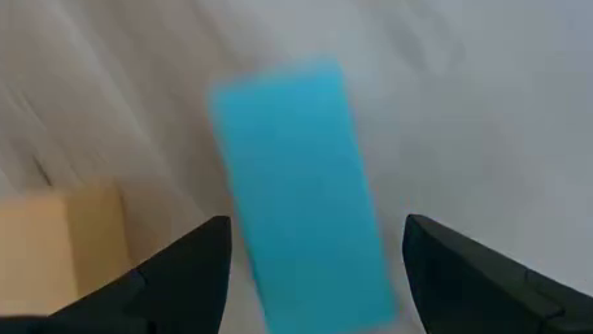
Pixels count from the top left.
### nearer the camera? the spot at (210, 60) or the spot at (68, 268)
The spot at (68, 268).

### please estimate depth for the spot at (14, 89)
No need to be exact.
122mm.

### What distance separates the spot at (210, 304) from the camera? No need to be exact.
84mm.

